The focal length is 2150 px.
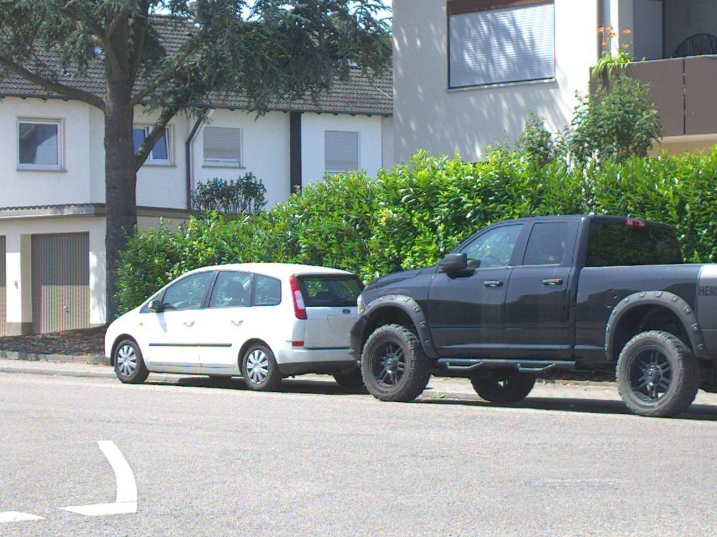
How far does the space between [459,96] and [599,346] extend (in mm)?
15444

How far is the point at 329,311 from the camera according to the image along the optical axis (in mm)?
26336

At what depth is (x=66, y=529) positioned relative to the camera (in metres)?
11.6

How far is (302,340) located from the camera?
86.4 feet

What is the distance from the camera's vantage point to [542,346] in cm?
2240

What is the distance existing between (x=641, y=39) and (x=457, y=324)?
12045mm

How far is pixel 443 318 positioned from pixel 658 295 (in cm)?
294

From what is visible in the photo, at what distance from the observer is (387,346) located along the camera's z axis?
78.5 feet

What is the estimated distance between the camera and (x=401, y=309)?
24037 mm

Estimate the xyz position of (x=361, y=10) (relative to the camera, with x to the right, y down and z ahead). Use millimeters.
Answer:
(51, -4833, 40541)

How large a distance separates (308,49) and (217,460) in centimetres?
2585

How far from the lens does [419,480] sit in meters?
14.1

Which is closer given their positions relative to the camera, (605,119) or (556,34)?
(605,119)

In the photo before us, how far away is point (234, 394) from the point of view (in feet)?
80.0

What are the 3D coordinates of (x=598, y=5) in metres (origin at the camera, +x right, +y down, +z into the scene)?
(3.83, -4.19, 34.65)

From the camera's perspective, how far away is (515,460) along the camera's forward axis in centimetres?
1557

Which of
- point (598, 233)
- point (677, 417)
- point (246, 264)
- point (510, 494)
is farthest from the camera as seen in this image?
point (246, 264)

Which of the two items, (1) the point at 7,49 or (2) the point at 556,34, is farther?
(1) the point at 7,49

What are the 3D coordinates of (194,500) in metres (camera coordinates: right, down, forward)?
(-1.00, 1.40, 13.01)

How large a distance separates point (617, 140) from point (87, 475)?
15.3 meters

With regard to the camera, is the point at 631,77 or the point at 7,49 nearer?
the point at 631,77

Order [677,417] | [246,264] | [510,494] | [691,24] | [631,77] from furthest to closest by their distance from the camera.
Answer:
[691,24] > [631,77] > [246,264] > [677,417] > [510,494]

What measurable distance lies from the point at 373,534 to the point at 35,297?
34.0m
